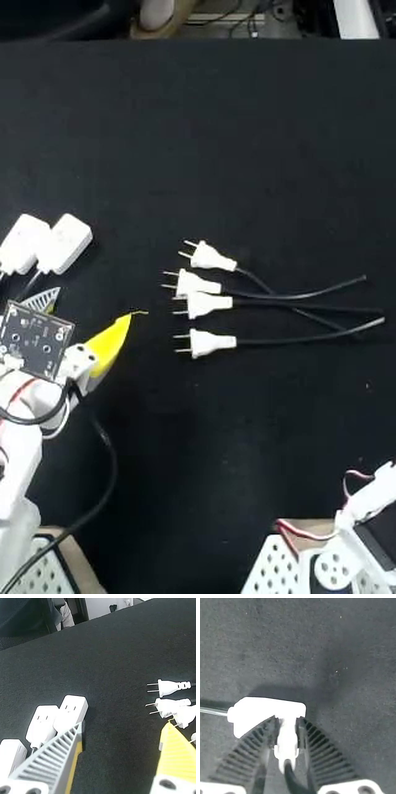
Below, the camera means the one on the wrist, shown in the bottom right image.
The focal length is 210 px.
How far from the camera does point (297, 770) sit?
16.6cm

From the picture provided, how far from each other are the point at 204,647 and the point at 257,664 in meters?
0.041

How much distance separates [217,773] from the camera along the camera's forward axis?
8.6 centimetres

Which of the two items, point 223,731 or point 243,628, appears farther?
point 223,731

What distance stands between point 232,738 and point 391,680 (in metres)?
0.128

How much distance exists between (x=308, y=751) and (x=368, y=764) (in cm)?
7.9

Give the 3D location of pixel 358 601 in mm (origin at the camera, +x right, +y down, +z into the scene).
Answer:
(38, -59, 129)

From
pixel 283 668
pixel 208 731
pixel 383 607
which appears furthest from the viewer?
pixel 208 731

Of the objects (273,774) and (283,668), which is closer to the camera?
(283,668)

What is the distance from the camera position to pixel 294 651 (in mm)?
144

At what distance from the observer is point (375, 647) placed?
135mm

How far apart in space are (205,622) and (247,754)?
0.103 metres

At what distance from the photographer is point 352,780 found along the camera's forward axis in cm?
8.1

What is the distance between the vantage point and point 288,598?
0.446 ft

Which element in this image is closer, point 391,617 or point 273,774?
point 391,617

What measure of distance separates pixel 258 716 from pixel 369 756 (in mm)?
87

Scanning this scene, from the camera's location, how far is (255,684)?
0.155 m

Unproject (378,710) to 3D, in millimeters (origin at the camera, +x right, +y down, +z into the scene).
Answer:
(57, 10, 145)

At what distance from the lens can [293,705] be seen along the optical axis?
14.5cm

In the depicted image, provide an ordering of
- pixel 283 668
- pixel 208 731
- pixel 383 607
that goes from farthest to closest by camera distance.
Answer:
pixel 208 731, pixel 283 668, pixel 383 607

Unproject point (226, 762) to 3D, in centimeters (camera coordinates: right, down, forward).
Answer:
(-3.1, 2.9, 9.2)

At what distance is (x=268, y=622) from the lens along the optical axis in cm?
14.2

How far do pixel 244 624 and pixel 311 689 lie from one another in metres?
0.064
